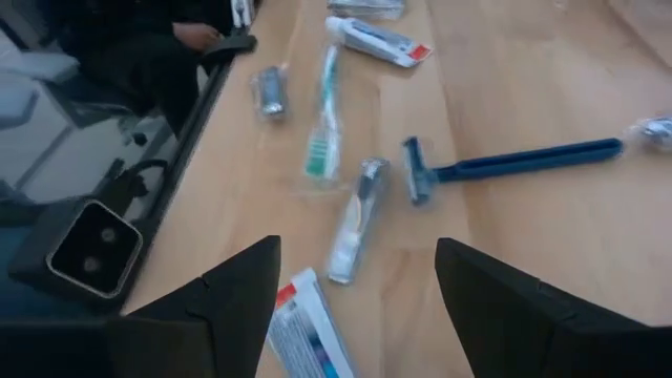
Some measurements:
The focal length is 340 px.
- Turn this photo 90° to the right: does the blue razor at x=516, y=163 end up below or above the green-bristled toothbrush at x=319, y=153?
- Below
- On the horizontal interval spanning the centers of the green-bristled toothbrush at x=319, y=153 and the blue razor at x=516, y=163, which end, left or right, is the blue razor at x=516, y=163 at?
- Right
